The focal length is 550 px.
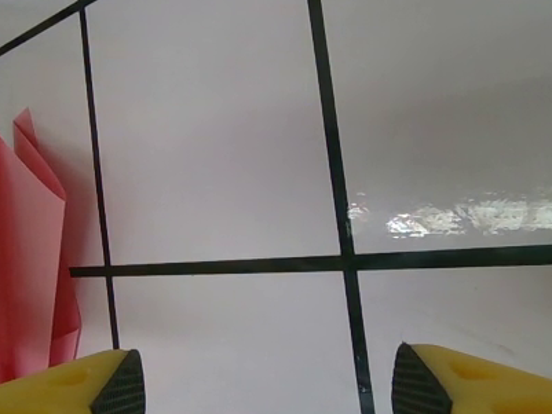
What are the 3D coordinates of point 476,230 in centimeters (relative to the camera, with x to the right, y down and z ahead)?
(4.3, 0.5, 11.7)

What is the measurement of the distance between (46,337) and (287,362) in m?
0.102

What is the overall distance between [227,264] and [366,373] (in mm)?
50

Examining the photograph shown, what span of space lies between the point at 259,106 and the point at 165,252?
0.060 m

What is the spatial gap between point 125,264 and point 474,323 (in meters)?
0.119

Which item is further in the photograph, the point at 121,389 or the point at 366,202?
the point at 366,202

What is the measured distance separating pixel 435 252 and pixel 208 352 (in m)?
0.080

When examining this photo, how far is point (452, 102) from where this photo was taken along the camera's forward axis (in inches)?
4.64

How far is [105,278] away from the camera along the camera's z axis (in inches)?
7.80

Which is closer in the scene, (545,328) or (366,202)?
(545,328)

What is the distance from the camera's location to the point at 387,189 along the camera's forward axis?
129 mm

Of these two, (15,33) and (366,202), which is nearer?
(366,202)

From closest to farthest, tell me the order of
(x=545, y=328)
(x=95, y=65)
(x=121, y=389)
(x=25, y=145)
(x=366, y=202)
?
(x=121, y=389)
(x=545, y=328)
(x=366, y=202)
(x=95, y=65)
(x=25, y=145)

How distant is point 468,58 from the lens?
0.378ft

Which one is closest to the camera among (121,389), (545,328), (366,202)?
(121,389)

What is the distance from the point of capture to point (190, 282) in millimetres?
171

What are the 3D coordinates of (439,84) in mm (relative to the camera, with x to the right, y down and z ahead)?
(36, -27, 119)

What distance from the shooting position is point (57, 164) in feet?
0.697

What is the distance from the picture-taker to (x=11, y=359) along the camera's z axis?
21.2 centimetres

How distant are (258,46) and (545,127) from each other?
7.7cm

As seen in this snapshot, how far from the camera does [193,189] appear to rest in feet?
0.549

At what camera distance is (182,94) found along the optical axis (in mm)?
167

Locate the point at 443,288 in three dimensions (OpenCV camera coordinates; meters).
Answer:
(0.037, 0.018, 0.122)
